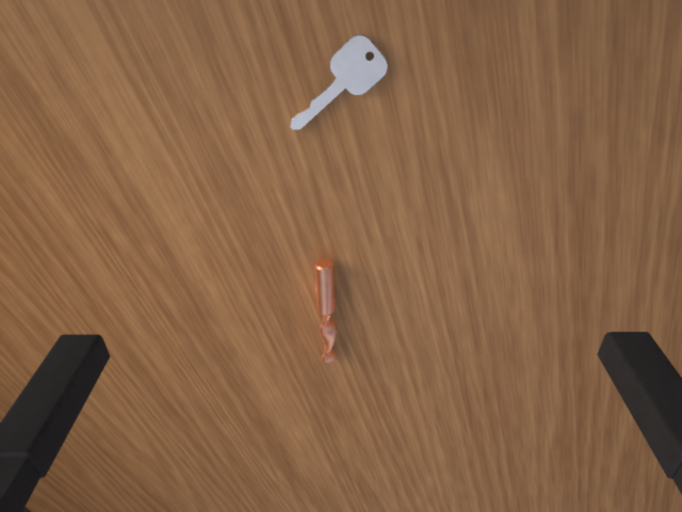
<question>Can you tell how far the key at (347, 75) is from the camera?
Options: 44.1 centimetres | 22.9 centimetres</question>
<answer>22.9 centimetres</answer>
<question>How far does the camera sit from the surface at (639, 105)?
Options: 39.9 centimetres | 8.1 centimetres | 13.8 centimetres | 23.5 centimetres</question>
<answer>23.5 centimetres</answer>
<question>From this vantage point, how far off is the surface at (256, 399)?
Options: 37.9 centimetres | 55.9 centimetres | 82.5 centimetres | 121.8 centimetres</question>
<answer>37.9 centimetres</answer>
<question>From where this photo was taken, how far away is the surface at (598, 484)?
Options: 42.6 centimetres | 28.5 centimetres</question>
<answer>42.6 centimetres</answer>
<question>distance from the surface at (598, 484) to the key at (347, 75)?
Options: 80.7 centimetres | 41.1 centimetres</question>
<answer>41.1 centimetres</answer>
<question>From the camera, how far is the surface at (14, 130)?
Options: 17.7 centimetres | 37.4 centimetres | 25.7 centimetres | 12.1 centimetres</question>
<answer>25.7 centimetres</answer>
